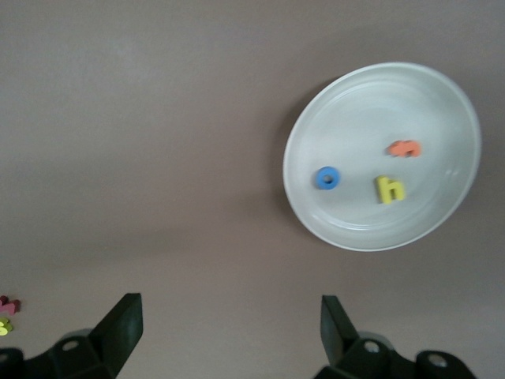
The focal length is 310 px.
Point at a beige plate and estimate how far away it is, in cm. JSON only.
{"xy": [316, 118], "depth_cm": 31.3}
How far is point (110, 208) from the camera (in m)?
0.361
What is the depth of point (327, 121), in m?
0.316
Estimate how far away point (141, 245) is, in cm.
37.7
